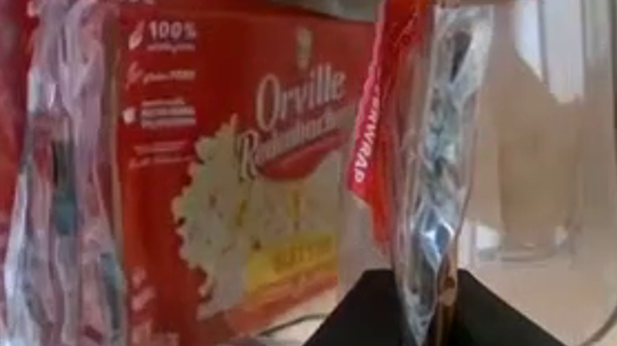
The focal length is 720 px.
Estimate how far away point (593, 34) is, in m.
0.290
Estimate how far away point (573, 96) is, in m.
0.294
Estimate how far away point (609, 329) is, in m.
0.296
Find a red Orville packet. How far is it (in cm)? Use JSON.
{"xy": [234, 80], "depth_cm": 20.5}
